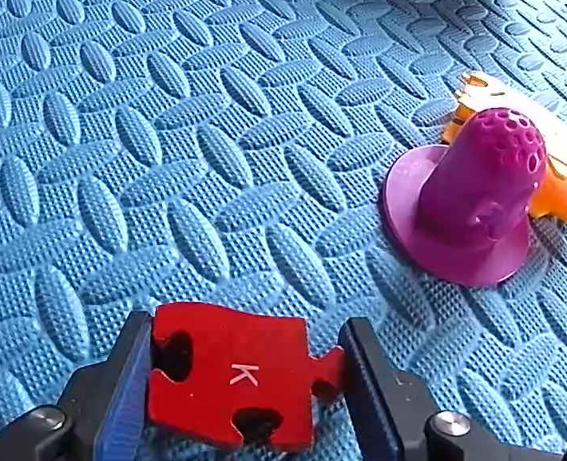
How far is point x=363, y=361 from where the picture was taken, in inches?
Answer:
4.1 in, roughly.
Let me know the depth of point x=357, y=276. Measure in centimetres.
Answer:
Close to 14.7 cm.
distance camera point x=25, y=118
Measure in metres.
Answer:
That's 0.162 m.
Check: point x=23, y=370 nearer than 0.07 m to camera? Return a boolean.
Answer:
False
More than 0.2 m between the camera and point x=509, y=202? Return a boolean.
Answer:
False
